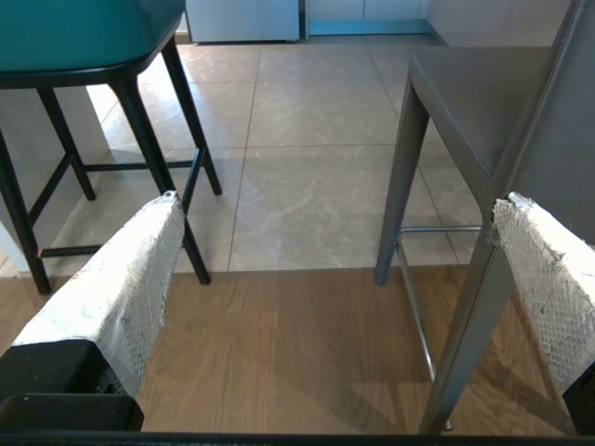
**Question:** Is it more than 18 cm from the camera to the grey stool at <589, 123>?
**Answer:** Yes

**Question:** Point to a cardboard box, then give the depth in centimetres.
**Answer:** Can't see any cardboard box

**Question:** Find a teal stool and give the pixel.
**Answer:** <31, 31>

